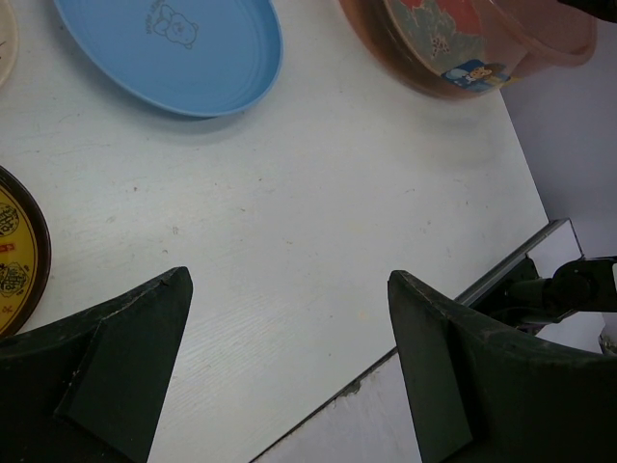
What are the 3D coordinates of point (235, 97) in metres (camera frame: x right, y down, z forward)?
(-0.063, -0.131, 0.361)

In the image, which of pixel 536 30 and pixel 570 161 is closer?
pixel 536 30

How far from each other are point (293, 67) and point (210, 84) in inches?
4.36

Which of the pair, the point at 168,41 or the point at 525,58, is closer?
the point at 168,41

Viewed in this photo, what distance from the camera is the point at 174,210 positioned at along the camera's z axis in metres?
0.318

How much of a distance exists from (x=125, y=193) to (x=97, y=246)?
47mm

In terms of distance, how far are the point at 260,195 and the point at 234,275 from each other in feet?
0.270

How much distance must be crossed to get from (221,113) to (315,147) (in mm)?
119

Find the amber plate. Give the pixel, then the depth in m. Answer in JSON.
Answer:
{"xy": [14, 250], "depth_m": 0.248}

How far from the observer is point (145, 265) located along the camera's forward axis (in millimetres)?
297

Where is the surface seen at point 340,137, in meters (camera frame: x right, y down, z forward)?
(0.046, -0.113, 0.439)

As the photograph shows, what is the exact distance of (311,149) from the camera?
0.412 metres

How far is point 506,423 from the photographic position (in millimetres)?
64

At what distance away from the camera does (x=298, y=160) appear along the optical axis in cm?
39.9

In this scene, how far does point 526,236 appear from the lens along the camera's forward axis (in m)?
0.640

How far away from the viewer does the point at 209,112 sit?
333 millimetres

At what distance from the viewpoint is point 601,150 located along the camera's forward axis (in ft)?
2.132

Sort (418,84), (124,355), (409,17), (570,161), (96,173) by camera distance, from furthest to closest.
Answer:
(570,161) → (418,84) → (409,17) → (96,173) → (124,355)
